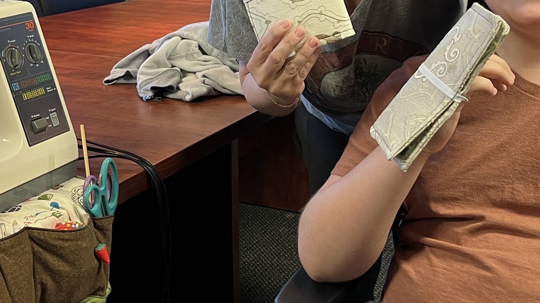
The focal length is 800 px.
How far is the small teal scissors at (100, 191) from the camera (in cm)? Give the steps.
Edge pixels: (105, 158), (105, 216)
Actual span parallel to the image plane ≈ 8.5 cm
Span in the image = 216 − 158 = 58 px
Depth = focal length × actual span / span in the image = 800 × 8.5 / 58 = 117.2 cm
